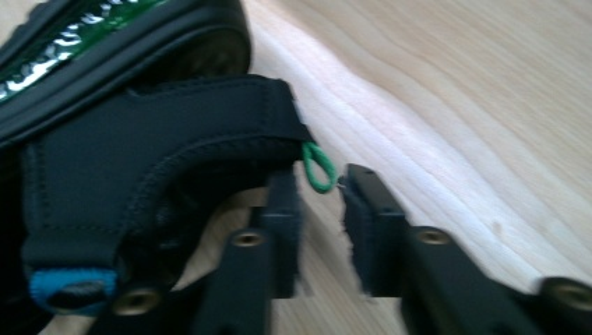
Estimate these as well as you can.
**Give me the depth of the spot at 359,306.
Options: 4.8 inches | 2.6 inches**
4.8 inches

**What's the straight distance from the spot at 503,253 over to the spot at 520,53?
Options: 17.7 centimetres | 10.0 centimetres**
10.0 centimetres

